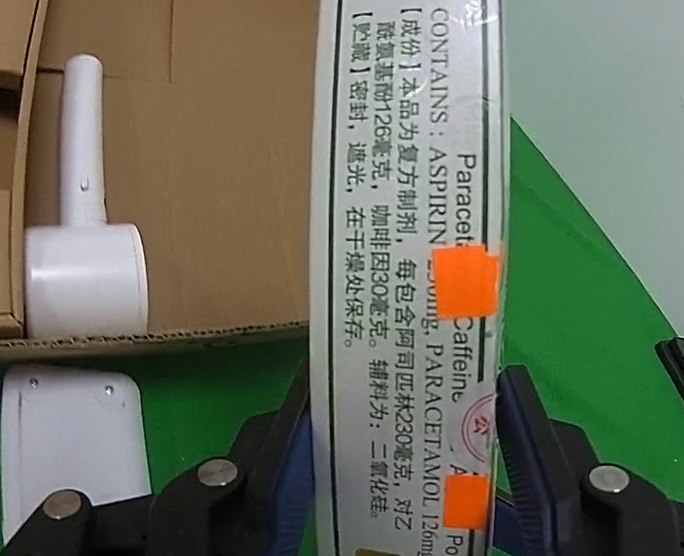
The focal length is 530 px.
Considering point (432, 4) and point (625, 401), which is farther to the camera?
point (625, 401)

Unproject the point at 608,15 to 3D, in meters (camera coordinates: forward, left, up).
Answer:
(0.599, -0.363, 0.363)

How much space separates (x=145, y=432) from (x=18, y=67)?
18.8cm

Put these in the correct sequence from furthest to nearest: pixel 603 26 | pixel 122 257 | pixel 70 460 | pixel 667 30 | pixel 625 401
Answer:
pixel 603 26, pixel 667 30, pixel 625 401, pixel 122 257, pixel 70 460

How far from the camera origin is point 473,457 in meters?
0.09

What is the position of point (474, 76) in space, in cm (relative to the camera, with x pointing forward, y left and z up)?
(8.6, -2.3, 3.5)

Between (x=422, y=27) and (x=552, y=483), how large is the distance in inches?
3.27

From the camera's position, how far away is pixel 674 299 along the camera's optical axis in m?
0.55

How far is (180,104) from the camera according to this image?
31.7cm

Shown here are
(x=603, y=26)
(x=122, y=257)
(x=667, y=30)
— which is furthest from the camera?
(x=603, y=26)

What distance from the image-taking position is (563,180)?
0.69 m

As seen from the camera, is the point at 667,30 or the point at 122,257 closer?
the point at 122,257

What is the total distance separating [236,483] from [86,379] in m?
0.17

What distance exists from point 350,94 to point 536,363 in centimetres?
35.1

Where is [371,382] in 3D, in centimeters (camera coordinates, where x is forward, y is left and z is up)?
(9.6, -0.5, -1.9)

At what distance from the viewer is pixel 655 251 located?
0.57m

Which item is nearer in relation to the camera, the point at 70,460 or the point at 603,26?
the point at 70,460

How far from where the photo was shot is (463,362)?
9.0 centimetres

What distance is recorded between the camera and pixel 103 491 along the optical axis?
7.36 inches

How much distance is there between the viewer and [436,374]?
0.301ft

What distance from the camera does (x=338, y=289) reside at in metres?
0.10

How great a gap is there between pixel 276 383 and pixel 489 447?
8.25 inches

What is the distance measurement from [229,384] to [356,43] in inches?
8.50
